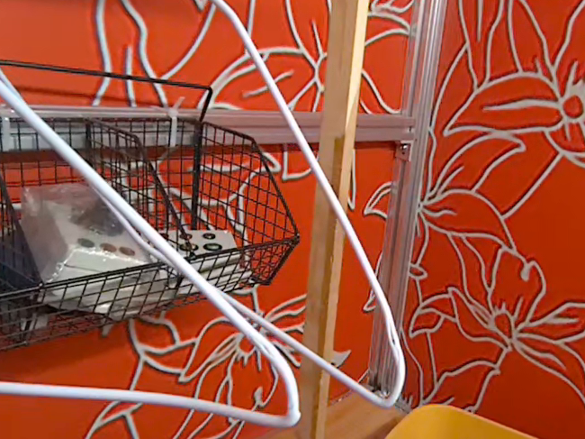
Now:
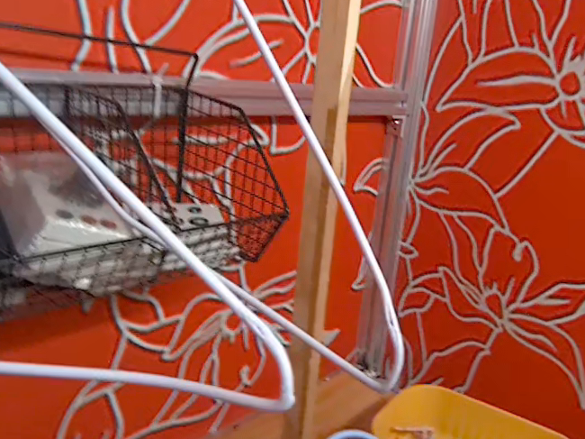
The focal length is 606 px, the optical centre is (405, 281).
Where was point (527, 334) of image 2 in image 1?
[536, 353]
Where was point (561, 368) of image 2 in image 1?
[570, 386]
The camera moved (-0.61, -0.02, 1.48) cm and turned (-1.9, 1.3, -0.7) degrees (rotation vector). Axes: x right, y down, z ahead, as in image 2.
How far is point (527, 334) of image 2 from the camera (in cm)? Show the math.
Match in image 1: (536, 353)
Lens distortion: small
With the camera's turn undone = (536, 353) rotated by (1.9, -1.3, 0.7) degrees = (520, 334)
Shift in x = 520 − 527 = -7 px, too small to triangulate
Estimated depth ≈ 87.6 cm
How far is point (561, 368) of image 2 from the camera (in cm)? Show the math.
Match in image 1: (570, 386)
Lens distortion: small, but non-square pixels can throw off triangulation
Estimated depth ≈ 85.4 cm
